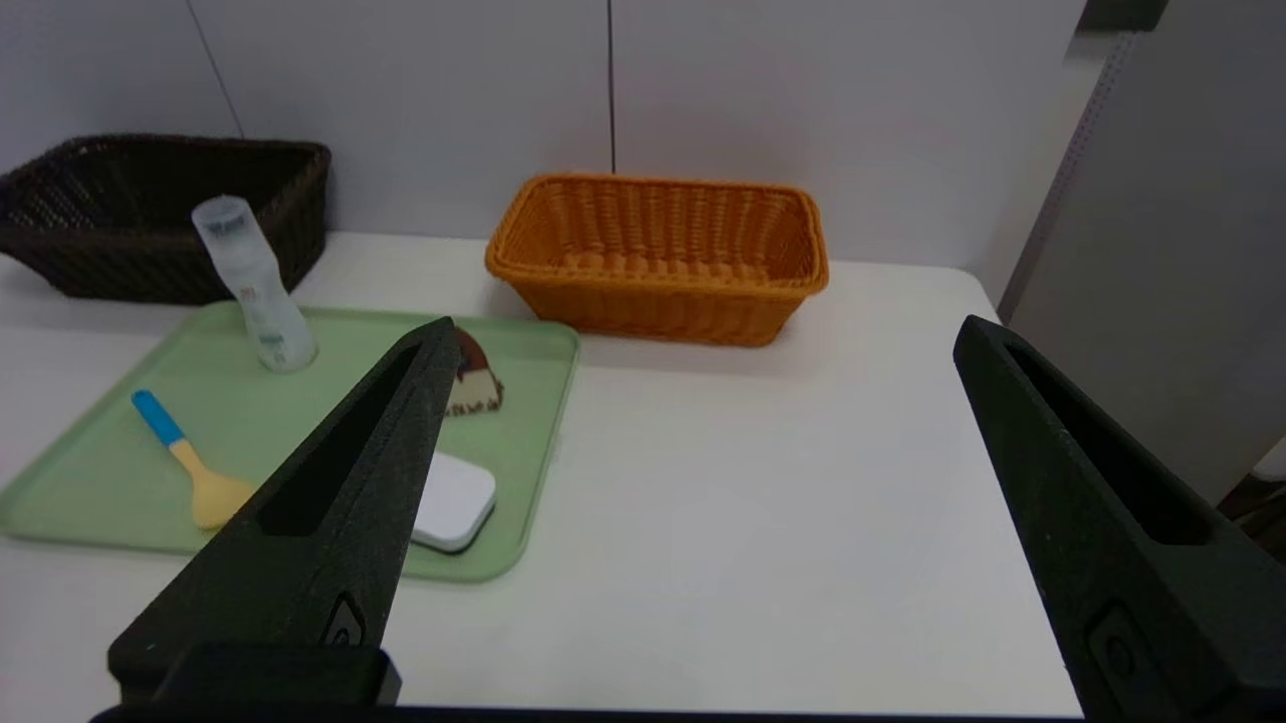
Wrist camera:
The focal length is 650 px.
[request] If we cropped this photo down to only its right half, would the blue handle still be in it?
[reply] no
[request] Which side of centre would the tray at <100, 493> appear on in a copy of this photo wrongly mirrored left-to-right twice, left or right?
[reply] left
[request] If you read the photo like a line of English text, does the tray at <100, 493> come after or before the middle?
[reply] before
